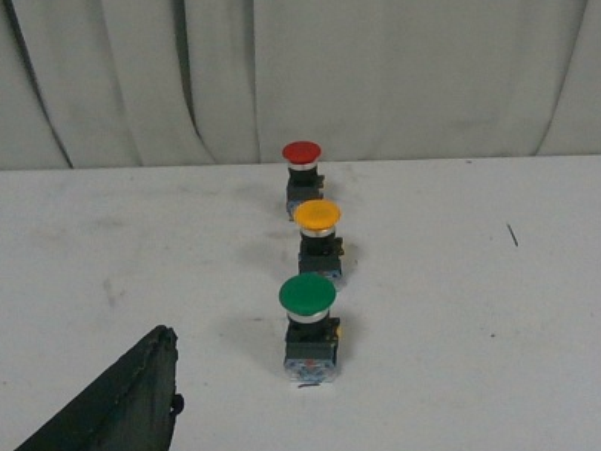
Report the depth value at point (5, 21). 622 millimetres
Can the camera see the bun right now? no
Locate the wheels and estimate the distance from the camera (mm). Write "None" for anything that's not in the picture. None
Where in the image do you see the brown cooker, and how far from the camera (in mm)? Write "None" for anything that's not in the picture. None
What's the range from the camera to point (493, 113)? 655 millimetres
